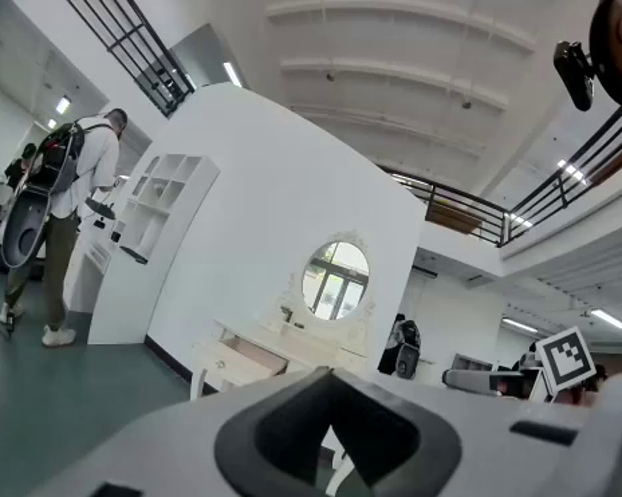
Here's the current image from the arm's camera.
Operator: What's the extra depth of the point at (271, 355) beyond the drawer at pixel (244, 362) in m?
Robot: 0.24 meters.
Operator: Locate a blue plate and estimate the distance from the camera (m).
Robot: Not in the image.
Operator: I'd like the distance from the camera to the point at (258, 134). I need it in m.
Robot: 2.17 meters.
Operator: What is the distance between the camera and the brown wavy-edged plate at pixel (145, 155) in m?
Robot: No brown wavy-edged plate in view.
